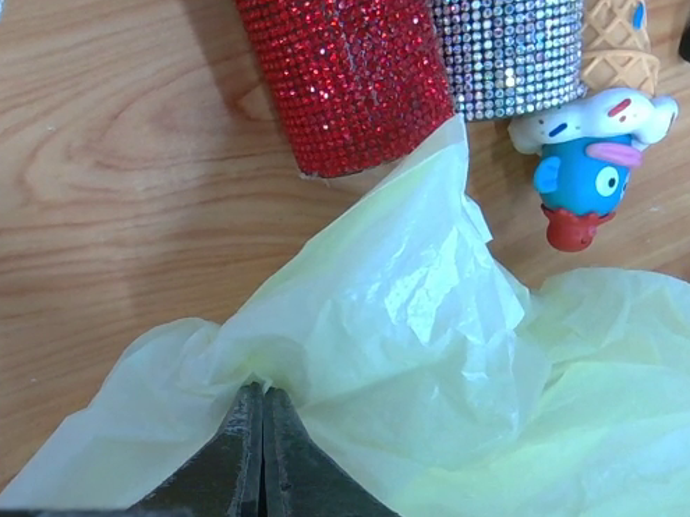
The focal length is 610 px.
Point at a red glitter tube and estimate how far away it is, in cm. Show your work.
Location: (342, 39)
Endpoints: (269, 86), (438, 44)
Apparent size = √((438 - 269)² + (86 - 44)²) = 174 px
Actual size ≈ 3.8 cm
Depth = focal length × actual size / apparent size = 610 × 3.8 / 174 = 13.3 cm
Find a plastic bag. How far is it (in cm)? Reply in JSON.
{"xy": [616, 402], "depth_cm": 18.2}
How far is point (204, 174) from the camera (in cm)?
15.4
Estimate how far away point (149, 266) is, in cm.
15.6
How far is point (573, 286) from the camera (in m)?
0.206
